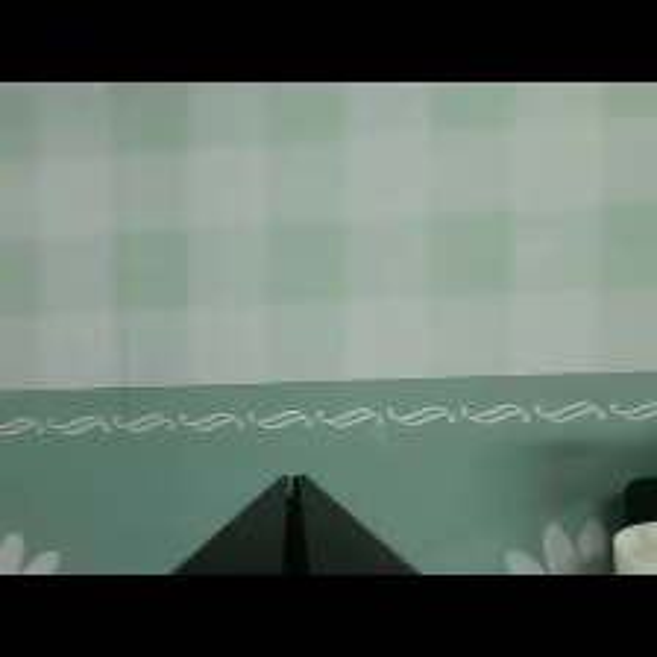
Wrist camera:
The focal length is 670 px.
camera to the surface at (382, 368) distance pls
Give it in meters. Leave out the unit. 0.339
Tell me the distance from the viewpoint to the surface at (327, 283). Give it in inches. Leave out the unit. 13.4
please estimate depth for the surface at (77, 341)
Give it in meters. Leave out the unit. 0.355
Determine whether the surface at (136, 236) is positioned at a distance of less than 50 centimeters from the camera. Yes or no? Yes.
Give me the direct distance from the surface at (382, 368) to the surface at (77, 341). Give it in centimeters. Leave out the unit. 16.0
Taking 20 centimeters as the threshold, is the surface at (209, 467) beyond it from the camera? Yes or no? Yes.
